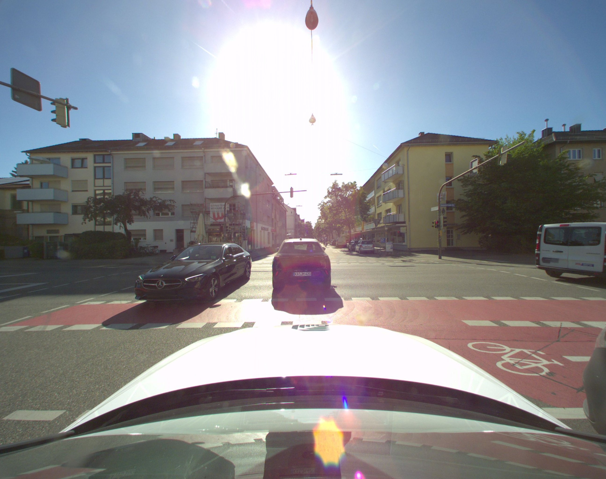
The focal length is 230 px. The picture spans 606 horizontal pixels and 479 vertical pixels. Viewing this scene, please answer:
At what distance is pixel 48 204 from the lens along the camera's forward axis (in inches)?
1070

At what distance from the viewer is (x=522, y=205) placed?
58.9ft

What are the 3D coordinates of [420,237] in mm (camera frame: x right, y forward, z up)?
(12848, 25852, 132)

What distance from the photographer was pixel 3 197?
27.0 meters

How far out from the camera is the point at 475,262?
14.2 metres

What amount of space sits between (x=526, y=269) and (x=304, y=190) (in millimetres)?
14542

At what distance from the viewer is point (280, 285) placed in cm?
710

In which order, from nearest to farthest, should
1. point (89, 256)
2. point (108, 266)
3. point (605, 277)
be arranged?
point (605, 277), point (108, 266), point (89, 256)

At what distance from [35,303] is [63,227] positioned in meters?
30.3

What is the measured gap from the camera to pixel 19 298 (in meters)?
6.75

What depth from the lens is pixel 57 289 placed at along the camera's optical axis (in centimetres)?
770

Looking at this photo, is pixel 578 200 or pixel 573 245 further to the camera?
pixel 578 200

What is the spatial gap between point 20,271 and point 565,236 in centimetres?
2564

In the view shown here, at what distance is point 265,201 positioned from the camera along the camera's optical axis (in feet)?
122

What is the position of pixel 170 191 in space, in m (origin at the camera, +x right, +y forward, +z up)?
(-16.23, 26.89, 5.47)

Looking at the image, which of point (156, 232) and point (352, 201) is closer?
point (156, 232)

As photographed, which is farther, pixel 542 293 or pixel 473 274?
pixel 473 274

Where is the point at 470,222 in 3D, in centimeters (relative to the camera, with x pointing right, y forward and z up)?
(1742, 2427, 162)

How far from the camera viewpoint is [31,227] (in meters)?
27.2

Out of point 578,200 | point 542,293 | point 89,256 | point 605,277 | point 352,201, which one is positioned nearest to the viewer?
point 542,293

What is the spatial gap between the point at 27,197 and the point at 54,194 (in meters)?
3.11

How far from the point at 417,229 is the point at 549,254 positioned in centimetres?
1860

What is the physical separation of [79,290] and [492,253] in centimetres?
2643
